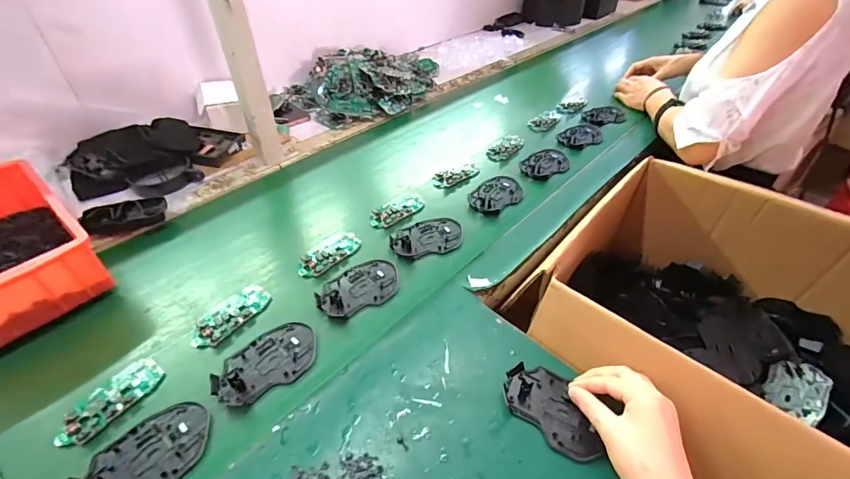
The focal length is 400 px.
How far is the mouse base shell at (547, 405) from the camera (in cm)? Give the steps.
Edge pixels: (509, 370), (605, 455)
Real size: about 13.3 cm
Size in the image = sqrt((605 - 509)^2 + (455 - 370)^2) = 128 px
Depth = focal length * real size / size in the image = 400 * 13.3 / 128 = 41.6 cm
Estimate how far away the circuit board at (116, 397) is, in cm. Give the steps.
Edge pixels: (53, 445), (158, 364)
Real size: about 13.7 cm
Size in the image = sqrt((158 - 53)^2 + (445 - 364)^2) = 133 px
Depth = focal length * real size / size in the image = 400 * 13.7 / 133 = 41.2 cm
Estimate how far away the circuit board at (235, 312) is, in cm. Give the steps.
Edge pixels: (191, 345), (265, 290)
Real size: about 11.5 cm
Size in the image = sqrt((265 - 191)^2 + (345 - 290)^2) = 92 px
Depth = focal length * real size / size in the image = 400 * 11.5 / 92 = 50.0 cm
